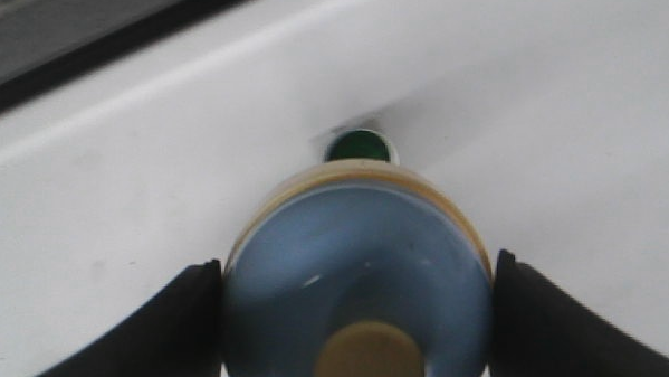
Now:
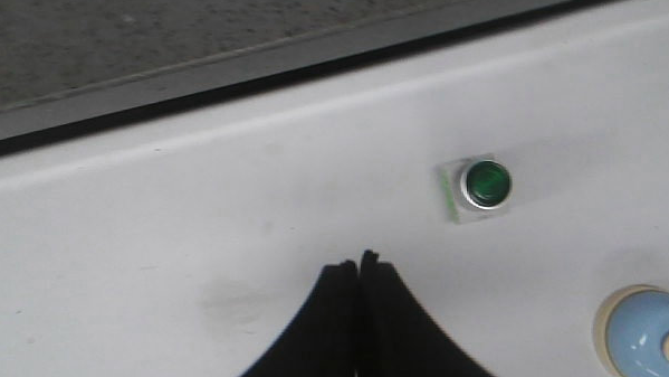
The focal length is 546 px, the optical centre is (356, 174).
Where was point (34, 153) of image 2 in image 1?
out of view
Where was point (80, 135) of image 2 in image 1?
out of view
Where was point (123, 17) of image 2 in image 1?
out of view
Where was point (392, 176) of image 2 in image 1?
[260, 164]
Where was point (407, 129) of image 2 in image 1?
[269, 96]
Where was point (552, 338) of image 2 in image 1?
hidden
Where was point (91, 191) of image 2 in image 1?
out of view
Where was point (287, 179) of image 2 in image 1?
[115, 196]
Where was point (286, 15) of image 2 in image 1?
out of view
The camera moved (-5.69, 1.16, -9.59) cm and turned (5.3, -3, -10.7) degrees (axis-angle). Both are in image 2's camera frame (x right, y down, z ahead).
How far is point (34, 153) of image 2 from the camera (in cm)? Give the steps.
Same point in image 1: out of view, so can't triangulate
Estimated depth ≈ 35.9 cm
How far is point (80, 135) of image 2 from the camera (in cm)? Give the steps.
Same point in image 1: out of view, so can't triangulate
Estimated depth ≈ 36.2 cm
